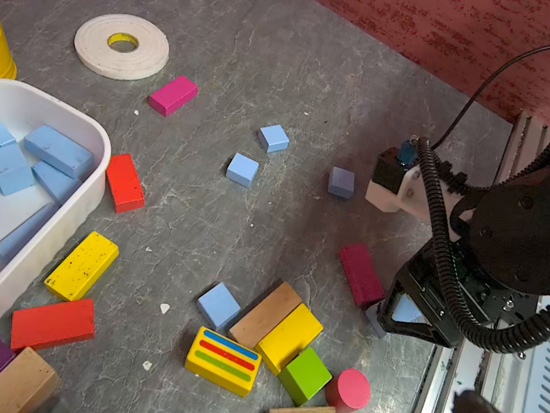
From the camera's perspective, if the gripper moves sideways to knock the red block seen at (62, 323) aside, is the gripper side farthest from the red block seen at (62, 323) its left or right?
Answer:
Right.
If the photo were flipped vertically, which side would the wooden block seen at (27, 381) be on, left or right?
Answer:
Left.
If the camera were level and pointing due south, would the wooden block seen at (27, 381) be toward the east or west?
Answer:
East.
